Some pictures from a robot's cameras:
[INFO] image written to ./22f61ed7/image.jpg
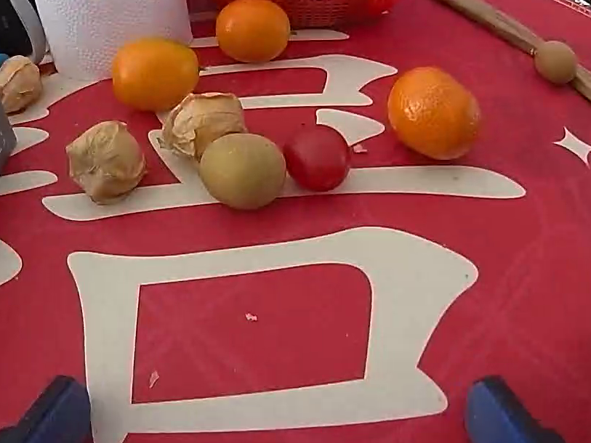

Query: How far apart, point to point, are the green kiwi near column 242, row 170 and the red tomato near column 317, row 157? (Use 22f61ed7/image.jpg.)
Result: 2.6cm
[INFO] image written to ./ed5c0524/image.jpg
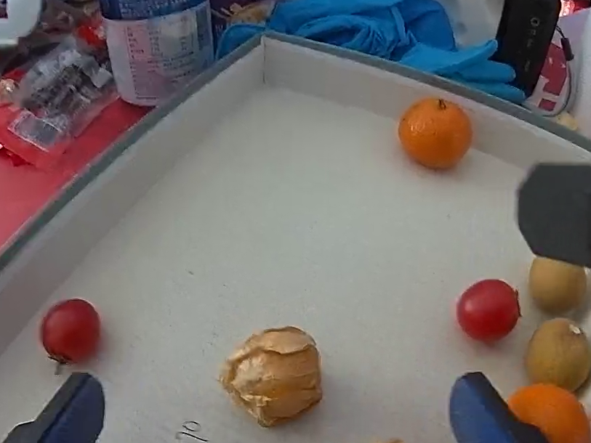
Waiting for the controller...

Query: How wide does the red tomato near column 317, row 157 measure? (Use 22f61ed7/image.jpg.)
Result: 2.2cm
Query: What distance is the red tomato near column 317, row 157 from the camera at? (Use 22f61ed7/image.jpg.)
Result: 14.1cm
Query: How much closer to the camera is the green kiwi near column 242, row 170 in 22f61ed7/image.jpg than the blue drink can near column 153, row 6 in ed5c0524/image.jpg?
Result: 6.5cm
